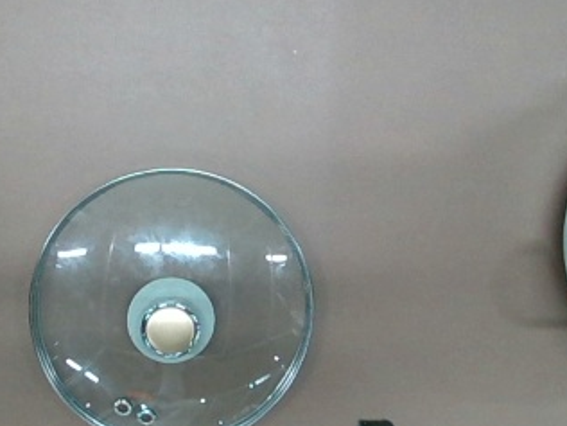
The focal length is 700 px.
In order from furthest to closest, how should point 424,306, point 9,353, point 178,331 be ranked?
point 424,306
point 9,353
point 178,331

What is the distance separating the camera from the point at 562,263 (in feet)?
2.083

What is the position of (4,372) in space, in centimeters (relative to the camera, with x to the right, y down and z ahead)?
(-23.8, 13.7, 57.6)

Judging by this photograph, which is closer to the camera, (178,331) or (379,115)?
(178,331)

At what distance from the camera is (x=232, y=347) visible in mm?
601

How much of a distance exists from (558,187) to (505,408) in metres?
0.197

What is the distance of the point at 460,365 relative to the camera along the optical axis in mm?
631

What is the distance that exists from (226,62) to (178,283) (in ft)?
0.611

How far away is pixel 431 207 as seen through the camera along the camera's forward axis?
0.613 metres

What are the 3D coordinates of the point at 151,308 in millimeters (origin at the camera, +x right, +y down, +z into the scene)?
(-105, 75, 545)

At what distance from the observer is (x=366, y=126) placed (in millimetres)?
597

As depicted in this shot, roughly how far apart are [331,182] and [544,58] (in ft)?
0.688

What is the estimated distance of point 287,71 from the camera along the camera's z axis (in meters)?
0.582

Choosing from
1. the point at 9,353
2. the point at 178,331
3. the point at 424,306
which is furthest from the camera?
the point at 424,306

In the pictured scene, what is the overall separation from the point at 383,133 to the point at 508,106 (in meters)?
0.110

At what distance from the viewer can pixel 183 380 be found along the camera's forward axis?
1.963ft

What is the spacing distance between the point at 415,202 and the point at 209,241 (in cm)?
17.9

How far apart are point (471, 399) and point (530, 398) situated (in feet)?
0.172

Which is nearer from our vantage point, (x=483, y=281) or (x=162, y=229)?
(x=162, y=229)

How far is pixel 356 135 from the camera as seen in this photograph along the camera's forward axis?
1.957ft

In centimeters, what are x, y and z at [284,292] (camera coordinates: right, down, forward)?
(-0.1, 6.7, 60.2)

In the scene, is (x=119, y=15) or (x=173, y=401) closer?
(x=119, y=15)

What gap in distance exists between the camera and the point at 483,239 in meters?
0.622
